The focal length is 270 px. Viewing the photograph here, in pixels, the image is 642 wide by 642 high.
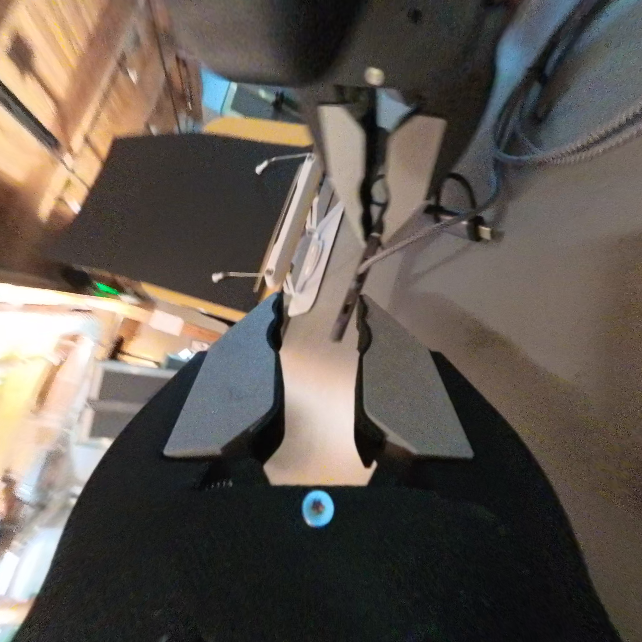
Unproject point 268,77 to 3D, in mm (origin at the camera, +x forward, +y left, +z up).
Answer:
(58, 11, 53)

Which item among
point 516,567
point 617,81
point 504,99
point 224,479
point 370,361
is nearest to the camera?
point 516,567

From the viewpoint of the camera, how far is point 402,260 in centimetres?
24.7

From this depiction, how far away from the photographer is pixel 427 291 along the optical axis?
0.663 feet

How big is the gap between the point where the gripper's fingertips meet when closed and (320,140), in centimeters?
8.9

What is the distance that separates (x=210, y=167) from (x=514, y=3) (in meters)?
0.471

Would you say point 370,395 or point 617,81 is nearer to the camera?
point 370,395

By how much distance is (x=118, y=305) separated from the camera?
14.025ft

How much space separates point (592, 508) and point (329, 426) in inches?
7.89

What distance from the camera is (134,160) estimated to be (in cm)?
51.3

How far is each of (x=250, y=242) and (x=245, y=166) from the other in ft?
0.460

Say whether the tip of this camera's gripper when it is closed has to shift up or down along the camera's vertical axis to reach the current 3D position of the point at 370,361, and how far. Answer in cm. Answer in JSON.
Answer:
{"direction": "down", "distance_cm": 2.8}

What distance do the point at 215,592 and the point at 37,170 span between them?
4905 mm

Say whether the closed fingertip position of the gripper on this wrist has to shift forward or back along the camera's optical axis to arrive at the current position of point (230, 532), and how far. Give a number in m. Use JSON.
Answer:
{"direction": "back", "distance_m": 0.105}

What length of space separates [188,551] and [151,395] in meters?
0.861

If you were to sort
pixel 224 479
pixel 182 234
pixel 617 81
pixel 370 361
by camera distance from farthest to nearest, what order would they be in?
pixel 182 234 → pixel 617 81 → pixel 370 361 → pixel 224 479

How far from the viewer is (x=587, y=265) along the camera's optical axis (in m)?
0.114

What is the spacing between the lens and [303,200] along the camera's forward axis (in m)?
0.397

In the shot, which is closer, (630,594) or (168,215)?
(630,594)

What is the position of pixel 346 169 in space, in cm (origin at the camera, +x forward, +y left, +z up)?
(16.1, -1.5, 9.1)

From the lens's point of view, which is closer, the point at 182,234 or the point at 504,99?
the point at 504,99

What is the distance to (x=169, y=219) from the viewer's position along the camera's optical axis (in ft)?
1.475

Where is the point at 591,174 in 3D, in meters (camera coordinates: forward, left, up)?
(0.123, -0.124, 0.067)

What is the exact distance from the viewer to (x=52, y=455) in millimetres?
4641

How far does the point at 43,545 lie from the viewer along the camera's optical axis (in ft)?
16.081

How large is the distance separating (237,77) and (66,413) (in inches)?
244.81

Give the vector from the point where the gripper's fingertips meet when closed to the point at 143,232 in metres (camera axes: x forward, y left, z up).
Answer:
(0.304, 0.300, 0.135)
